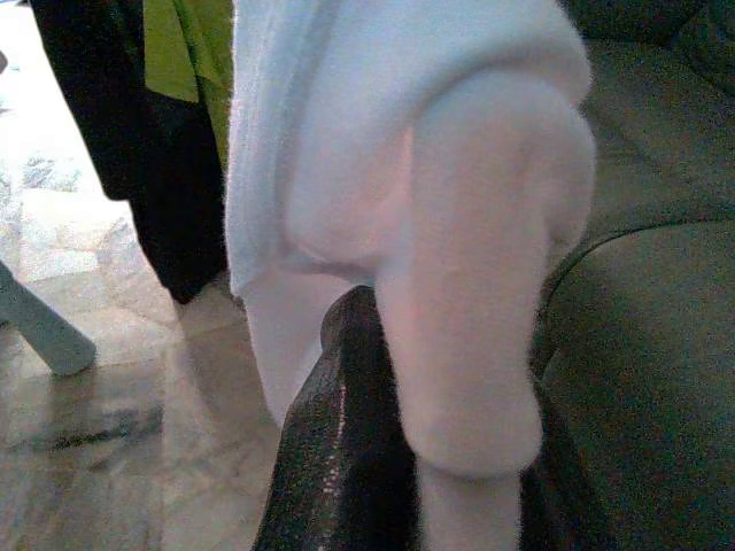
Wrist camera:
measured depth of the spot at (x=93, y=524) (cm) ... 70
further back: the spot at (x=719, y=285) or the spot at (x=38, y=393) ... spot at (x=38, y=393)
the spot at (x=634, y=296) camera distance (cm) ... 49
